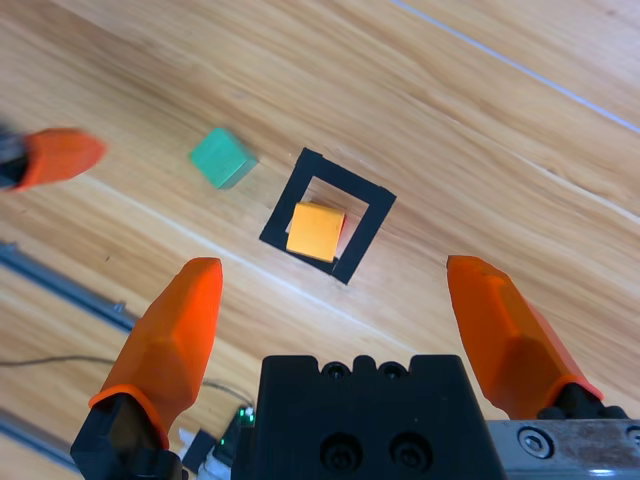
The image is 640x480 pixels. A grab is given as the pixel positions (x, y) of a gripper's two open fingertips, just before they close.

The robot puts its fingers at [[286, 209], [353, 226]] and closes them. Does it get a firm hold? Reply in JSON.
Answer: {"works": true}

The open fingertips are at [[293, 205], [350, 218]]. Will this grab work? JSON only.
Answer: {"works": true}

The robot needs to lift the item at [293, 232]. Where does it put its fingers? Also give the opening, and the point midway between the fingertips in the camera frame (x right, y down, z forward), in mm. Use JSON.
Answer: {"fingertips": [[284, 219], [352, 235]], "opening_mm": 61, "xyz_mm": [-1, -18, 343]}

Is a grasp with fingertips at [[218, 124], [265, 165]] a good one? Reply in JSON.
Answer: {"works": true}

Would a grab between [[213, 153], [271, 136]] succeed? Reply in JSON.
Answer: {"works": false, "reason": "finger_hits_object"}

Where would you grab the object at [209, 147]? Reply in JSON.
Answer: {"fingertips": [[206, 182], [251, 137]]}

